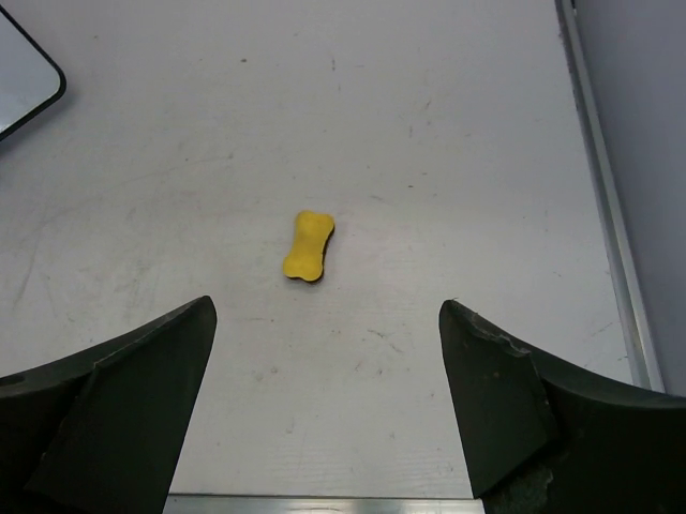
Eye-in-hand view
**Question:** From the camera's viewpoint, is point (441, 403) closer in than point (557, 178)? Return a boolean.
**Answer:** True

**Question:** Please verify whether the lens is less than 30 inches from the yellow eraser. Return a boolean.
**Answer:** True

